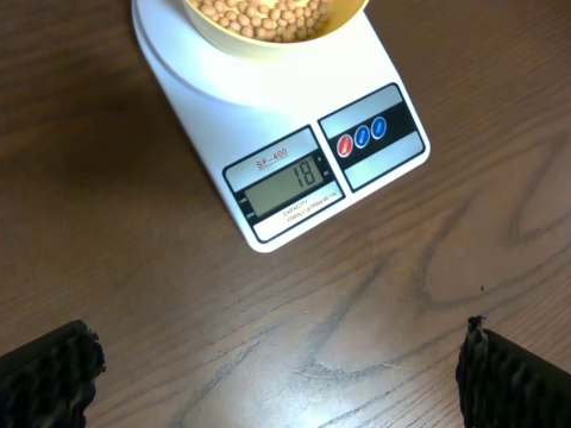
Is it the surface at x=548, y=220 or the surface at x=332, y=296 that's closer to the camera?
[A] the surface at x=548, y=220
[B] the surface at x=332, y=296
B
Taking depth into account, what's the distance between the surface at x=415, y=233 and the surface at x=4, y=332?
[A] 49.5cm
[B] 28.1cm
B
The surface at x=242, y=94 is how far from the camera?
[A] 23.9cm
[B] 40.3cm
A
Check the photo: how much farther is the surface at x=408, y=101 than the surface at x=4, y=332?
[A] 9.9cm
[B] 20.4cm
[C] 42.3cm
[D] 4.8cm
D
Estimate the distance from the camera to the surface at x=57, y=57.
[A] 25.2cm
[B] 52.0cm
A
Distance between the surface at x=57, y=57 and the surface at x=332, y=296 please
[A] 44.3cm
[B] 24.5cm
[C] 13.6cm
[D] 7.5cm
B
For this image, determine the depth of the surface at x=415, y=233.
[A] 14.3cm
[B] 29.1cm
B
